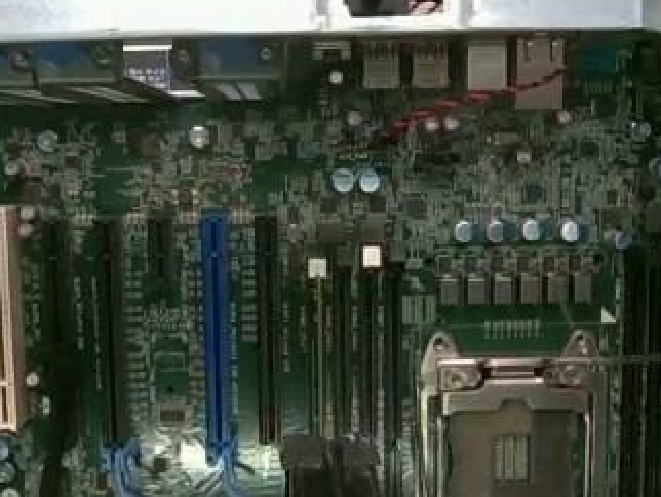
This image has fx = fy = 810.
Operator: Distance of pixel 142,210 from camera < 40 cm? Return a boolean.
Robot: True
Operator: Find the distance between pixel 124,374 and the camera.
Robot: The range from the camera to pixel 124,374 is 32 cm.
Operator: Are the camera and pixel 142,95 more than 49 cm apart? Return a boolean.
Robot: False
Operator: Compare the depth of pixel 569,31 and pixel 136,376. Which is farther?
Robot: Of the two, pixel 569,31 and pixel 136,376, the farther is pixel 136,376.
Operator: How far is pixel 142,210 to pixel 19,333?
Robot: The distance separating pixel 142,210 and pixel 19,333 is roughly 7 cm.
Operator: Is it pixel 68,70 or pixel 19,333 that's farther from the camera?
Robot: Ranking pixel 68,70 and pixel 19,333 by depth, the farther comes out as pixel 19,333.
